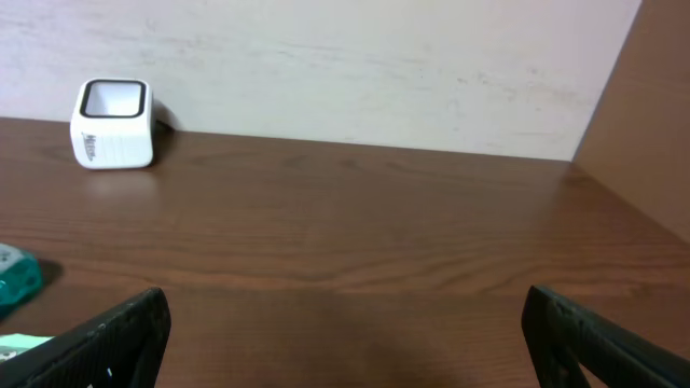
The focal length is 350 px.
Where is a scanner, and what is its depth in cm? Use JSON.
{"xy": [111, 123], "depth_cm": 42.9}
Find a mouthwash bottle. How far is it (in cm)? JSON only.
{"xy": [16, 273], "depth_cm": 25.9}
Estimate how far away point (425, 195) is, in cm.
49.9
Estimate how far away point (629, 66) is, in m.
0.559
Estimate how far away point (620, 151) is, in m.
0.573
